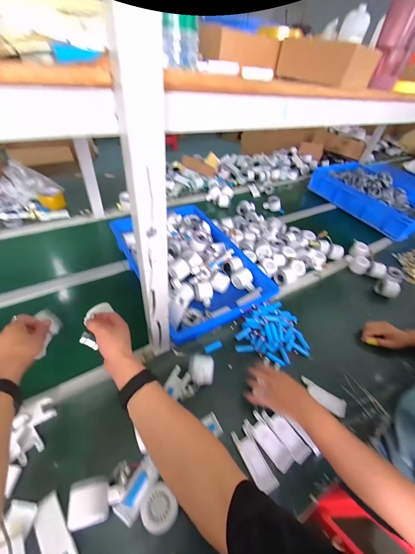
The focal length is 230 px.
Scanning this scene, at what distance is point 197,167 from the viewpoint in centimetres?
146.5

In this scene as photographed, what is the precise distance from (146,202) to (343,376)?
654 mm

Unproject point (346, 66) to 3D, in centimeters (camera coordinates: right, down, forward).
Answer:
(23.7, -35.8, 39.4)

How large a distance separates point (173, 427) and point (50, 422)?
1.044 ft

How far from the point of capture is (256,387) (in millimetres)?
547

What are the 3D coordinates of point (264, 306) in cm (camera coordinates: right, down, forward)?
(17.0, 8.9, 68.6)

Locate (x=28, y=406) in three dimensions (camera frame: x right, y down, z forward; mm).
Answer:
(-367, 264, 473)

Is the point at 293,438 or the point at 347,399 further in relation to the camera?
the point at 347,399

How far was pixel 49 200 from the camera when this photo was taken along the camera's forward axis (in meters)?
1.044

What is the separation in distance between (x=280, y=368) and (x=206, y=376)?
8.43 inches

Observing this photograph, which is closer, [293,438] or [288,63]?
[288,63]

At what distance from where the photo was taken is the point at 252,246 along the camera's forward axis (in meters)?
0.910

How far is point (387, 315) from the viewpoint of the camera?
79.7cm

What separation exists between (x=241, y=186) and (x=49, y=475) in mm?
1474

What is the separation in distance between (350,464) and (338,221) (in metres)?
1.310

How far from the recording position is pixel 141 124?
9.33 inches

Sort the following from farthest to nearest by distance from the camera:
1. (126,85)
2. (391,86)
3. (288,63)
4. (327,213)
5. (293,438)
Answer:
(327,213), (391,86), (293,438), (288,63), (126,85)

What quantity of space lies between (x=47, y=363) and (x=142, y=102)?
29.11 inches

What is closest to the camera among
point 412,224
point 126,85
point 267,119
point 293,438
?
point 126,85

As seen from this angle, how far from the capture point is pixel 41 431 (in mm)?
468

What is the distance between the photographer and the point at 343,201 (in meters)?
1.325

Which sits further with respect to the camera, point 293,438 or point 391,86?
point 391,86

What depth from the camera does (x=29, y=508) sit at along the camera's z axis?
14.93 inches
